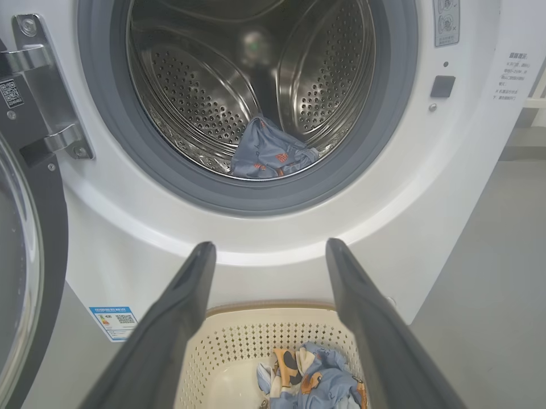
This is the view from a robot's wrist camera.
**Say the depth of point column 203, row 349. Give it in cm.**
about 45.1 centimeters

**point column 264, row 351 further than 80 centimeters from cam
True or false?**
false

**How far apart are point column 203, row 349 and point column 269, row 262 in real space, point to point, in cm?**
about 18.5 centimeters

**Report the depth value at point column 264, row 48. Give it in cm.**
about 53.4 centimeters

**Depth to point column 542, row 349, please. Give it in cm.**
about 51.0 centimeters

